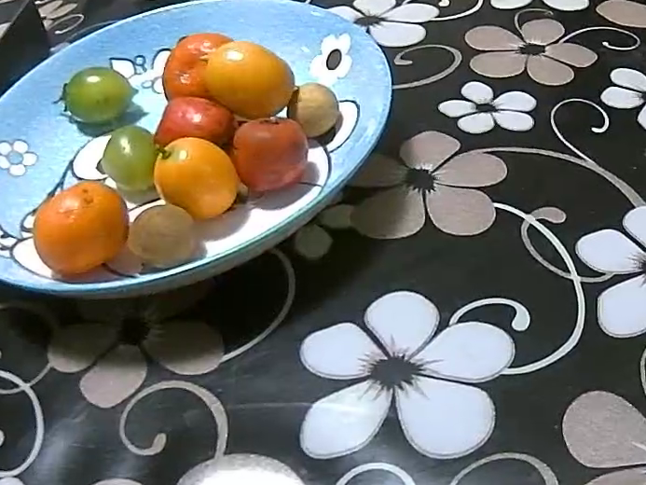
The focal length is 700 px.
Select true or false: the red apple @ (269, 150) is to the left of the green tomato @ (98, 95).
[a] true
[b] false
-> b
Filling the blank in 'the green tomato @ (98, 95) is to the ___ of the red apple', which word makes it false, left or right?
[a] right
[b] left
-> a
